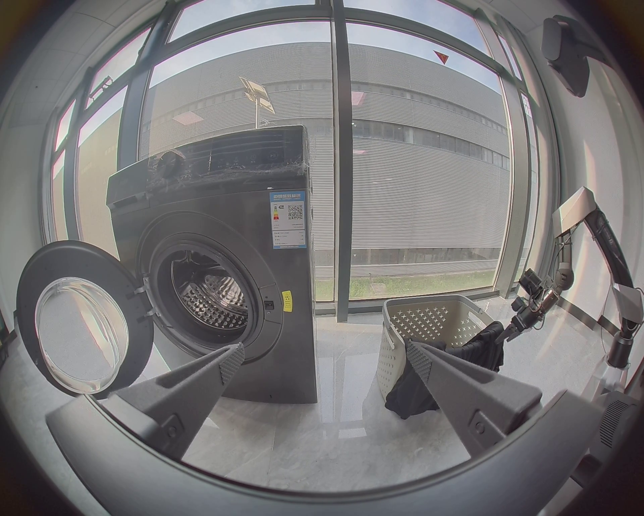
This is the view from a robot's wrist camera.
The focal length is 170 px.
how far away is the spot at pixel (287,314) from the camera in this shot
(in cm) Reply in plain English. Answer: Measured from the camera, the spot at pixel (287,314) is 39.1 cm away.
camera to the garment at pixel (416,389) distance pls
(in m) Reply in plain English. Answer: The garment at pixel (416,389) is at a depth of 0.347 m.
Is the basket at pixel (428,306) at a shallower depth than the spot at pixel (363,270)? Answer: Yes.
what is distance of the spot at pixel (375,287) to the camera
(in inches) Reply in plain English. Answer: In camera coordinates, the spot at pixel (375,287) has a depth of 44.6 in.
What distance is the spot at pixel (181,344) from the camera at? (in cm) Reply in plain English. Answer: The spot at pixel (181,344) is at a depth of 43.4 cm.
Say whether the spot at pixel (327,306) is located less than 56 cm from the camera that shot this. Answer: No.
